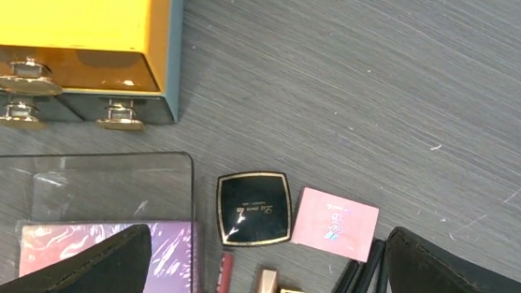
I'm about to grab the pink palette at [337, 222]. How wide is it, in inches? 2 inches
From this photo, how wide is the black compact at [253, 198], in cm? 6 centimeters
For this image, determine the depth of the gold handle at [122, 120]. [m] 0.33 meters
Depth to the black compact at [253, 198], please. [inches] 14 inches
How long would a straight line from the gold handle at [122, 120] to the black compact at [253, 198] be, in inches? 5 inches
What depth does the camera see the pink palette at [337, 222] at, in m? 0.37 meters
